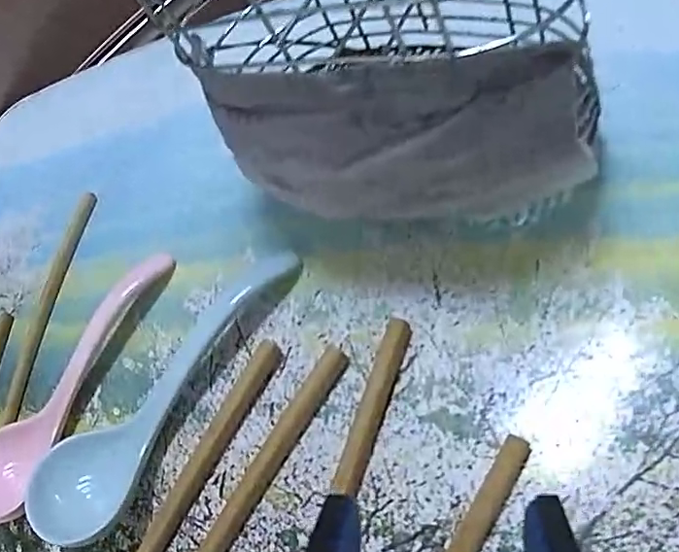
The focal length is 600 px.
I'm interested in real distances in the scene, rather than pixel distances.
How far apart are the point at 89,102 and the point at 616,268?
36.9 cm

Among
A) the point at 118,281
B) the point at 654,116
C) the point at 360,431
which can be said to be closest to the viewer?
the point at 360,431

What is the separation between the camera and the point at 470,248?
212 mm

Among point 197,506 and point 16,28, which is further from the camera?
point 16,28

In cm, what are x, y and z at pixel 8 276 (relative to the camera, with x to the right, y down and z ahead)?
(-21.0, -0.6, 33.6)

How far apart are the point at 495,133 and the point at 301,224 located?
4.21 inches

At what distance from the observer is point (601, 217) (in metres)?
0.197

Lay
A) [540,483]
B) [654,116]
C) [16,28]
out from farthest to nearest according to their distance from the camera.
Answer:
1. [16,28]
2. [654,116]
3. [540,483]

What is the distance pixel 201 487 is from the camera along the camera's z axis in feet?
0.682

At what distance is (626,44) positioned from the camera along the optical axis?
23.4 centimetres

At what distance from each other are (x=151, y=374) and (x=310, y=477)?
9.2 centimetres

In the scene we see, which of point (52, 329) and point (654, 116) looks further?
point (52, 329)

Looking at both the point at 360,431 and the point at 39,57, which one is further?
the point at 39,57

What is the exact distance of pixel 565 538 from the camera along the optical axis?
91 mm

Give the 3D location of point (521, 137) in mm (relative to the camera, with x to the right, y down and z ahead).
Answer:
(51, -41, 165)

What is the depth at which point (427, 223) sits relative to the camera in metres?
0.225

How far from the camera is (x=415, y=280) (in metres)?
0.214

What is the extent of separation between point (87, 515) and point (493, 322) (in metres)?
0.167

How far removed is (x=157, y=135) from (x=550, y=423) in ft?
0.881

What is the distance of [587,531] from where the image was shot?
14.9 centimetres

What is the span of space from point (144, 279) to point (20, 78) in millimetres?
354

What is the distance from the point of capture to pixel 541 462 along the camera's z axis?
0.165 metres

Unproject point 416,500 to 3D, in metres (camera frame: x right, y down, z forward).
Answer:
(0.023, 0.070, 0.175)
